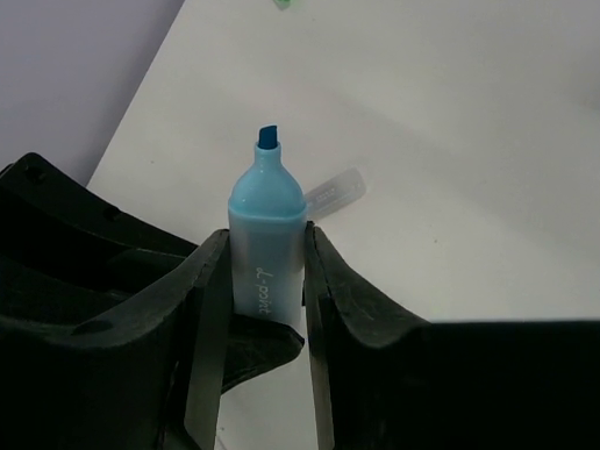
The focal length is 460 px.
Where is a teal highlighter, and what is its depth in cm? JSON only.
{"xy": [265, 204], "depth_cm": 13.3}
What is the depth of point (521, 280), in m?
0.274
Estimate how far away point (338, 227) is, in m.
0.359
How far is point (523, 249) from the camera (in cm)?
27.7
